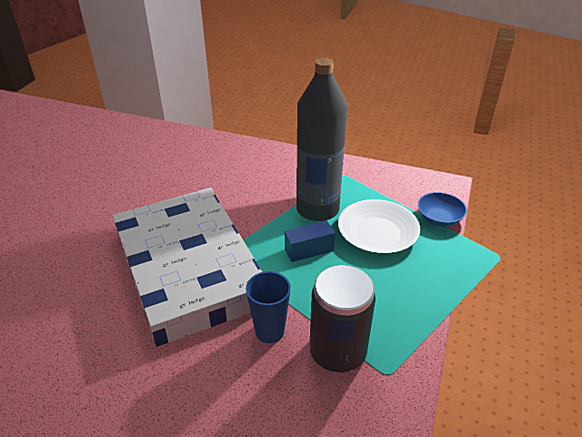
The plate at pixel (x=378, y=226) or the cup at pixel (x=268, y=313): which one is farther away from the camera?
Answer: the plate
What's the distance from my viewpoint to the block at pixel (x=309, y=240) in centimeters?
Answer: around 94.2 cm
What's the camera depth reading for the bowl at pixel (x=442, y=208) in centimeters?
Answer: around 106.9 cm
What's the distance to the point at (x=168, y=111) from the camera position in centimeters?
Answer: around 189.1 cm
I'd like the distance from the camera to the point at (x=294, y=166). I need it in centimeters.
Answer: around 119.4 cm
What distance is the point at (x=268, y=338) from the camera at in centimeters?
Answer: around 81.6 cm
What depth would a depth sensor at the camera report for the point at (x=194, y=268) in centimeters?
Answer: around 87.8 cm
